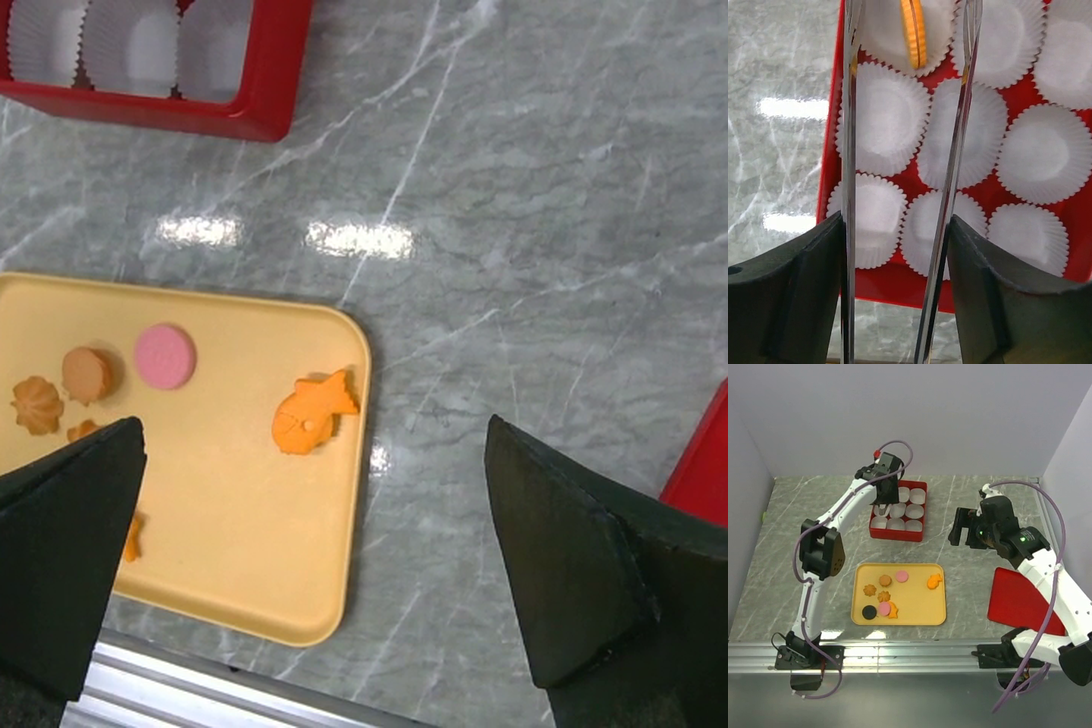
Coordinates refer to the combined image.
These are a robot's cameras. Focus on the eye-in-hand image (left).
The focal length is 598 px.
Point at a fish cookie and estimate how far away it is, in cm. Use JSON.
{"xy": [313, 413], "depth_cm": 36.2}
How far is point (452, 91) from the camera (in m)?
0.340
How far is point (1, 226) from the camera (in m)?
0.446
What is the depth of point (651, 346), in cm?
31.9
